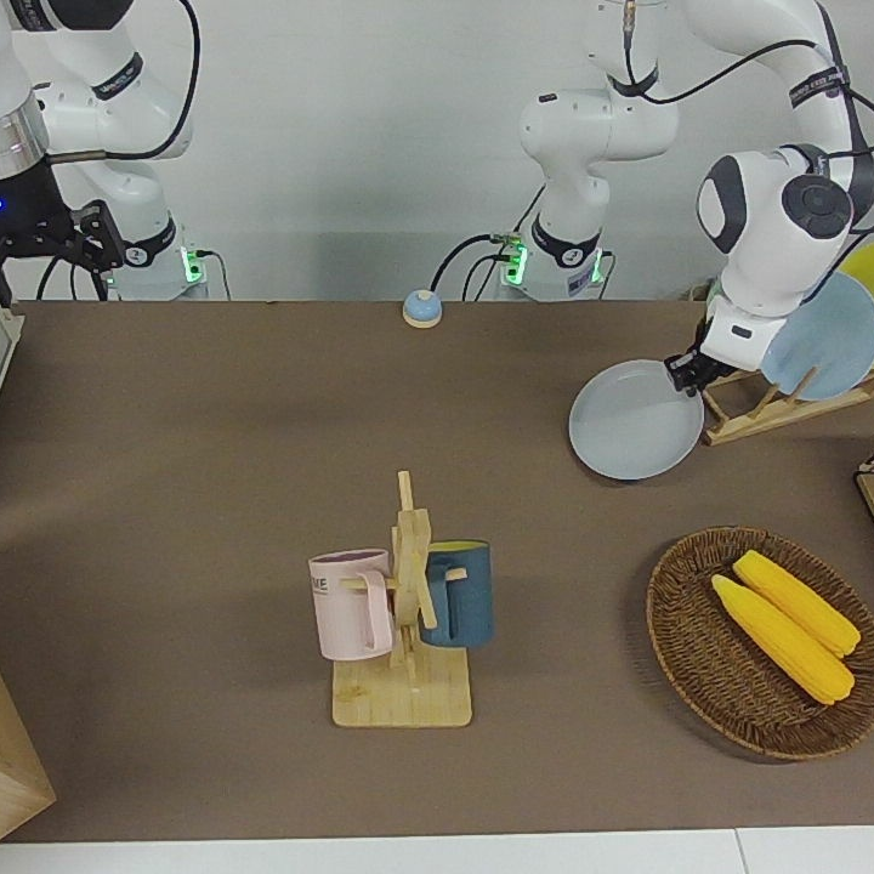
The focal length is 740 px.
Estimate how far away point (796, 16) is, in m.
0.795
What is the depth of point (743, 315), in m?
0.834
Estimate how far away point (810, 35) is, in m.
0.802
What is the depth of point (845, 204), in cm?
73.0
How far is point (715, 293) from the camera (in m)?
0.857
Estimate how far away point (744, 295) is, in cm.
81.8
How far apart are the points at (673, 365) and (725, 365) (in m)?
0.073
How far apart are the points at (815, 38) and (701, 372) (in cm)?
38.7
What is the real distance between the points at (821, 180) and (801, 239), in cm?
6.5
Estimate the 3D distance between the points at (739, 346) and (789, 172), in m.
0.184
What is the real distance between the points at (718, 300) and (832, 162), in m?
0.177
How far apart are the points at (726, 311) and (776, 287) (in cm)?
6.7
